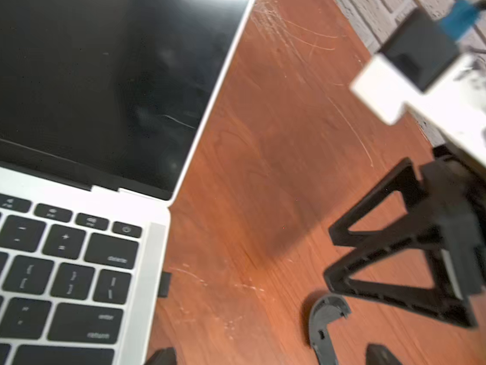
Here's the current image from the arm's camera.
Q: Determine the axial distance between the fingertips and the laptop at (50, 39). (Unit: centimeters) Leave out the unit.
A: 8.9
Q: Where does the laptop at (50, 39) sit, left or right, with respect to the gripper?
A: left
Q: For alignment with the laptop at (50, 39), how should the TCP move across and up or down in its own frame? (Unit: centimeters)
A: 10.6 left; 8.4 up
